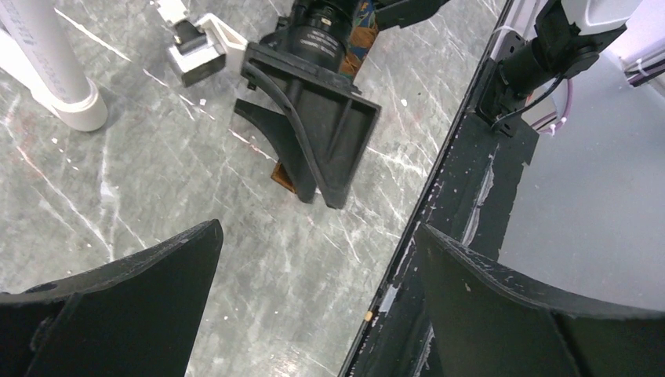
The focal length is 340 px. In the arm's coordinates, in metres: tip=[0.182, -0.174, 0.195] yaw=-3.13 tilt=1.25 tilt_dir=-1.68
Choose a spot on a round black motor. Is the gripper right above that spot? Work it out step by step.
Round black motor: pixel (321, 27)
Where the gripper would land: (257, 272)
Gap right in the picture ~ 0.018 m
Gap up in the picture ~ 0.180 m
Picture right, in the arm's axes = (cos(yaw), sin(yaw)) = (cos(-3.13), sin(-3.13)) = (-1.000, -0.012)
Picture up, in the arm's axes = (-sin(yaw), cos(yaw)) = (0.012, -1.000)
Move = gap right * picture right + gap up * picture up = 0.018 * (-1.000, -0.012) + 0.180 * (0.012, -1.000) = (-0.016, -0.180) m
New position = tip + move = (0.182, -0.174) + (-0.016, -0.180) = (0.166, -0.354) m
Length of the move = sqrt((-0.016)**2 + (-0.180)**2) = 0.181 m
Lined up (within 0.02 m)? 0.181 >= 0.02, so no
